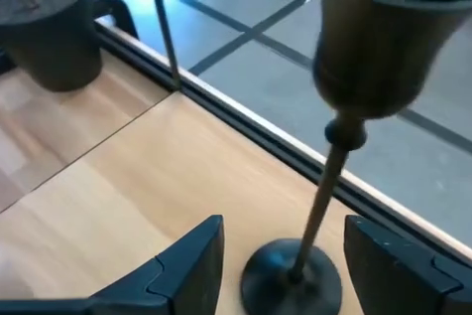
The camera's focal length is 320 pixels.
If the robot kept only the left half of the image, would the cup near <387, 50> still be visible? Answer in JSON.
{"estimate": "no"}
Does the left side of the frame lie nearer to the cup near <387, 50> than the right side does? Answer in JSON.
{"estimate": "no"}
